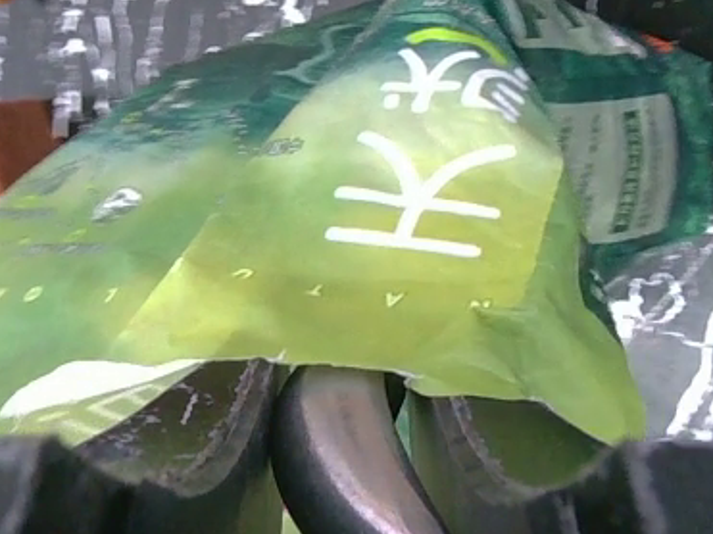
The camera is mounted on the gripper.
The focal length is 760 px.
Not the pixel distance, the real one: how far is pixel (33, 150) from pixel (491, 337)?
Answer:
Roughly 50 cm.
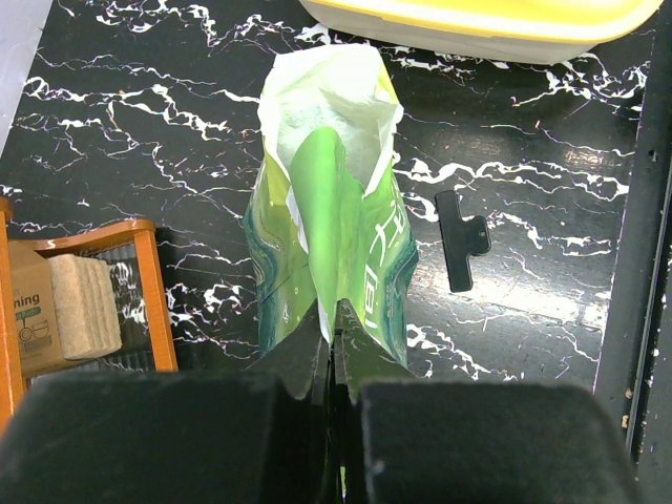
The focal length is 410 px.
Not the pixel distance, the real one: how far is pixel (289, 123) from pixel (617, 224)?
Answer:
Roughly 35 cm.
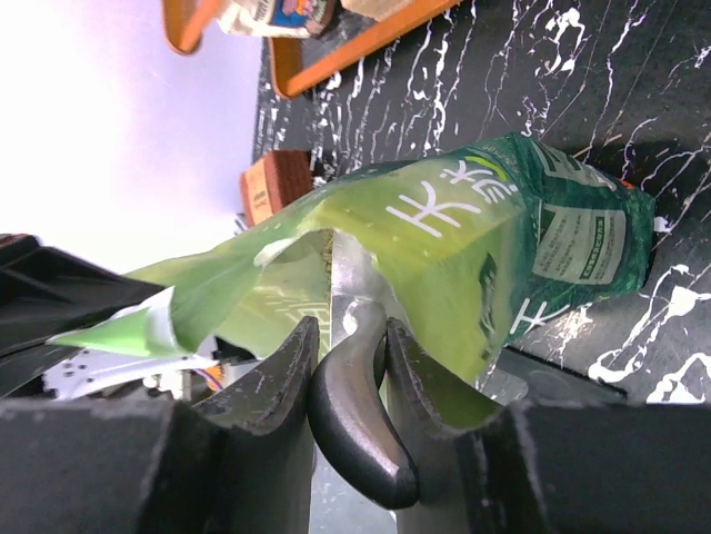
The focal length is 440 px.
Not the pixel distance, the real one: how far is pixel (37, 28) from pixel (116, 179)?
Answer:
Roughly 23 cm.
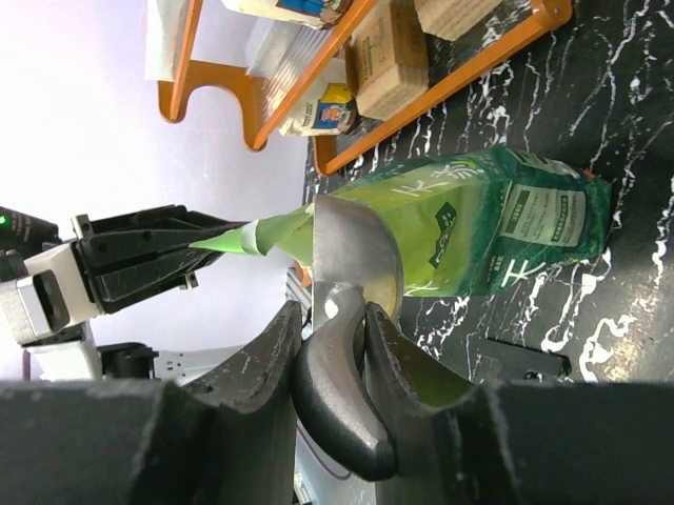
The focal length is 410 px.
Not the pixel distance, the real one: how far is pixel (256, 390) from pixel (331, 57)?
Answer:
Roughly 45 cm.
